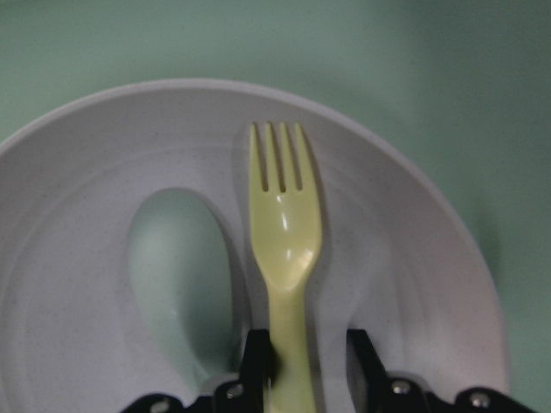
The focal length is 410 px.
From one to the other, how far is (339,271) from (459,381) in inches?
2.35

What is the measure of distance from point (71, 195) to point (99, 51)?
0.053 m

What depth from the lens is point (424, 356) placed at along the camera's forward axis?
0.496ft

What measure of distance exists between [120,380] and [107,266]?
0.148 feet

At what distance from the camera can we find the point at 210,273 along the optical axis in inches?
5.69

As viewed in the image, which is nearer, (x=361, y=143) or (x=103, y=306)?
(x=361, y=143)

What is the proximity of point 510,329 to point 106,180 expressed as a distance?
160 millimetres

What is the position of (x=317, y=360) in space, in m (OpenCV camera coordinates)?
(0.016, 0.059, 0.155)

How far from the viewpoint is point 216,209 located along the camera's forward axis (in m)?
0.145

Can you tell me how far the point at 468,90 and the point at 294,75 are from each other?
2.48 inches

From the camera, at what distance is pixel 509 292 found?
0.504ft

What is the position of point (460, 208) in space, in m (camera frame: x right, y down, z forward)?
(0.069, 0.001, 0.150)

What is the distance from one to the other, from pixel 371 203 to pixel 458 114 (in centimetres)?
4.6

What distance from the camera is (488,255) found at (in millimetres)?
152

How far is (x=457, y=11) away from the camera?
0.470ft

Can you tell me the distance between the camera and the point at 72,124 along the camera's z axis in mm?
124

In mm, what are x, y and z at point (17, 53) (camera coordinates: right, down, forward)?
(-93, -55, 146)

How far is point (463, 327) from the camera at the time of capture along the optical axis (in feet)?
0.469

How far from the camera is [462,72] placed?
0.146m
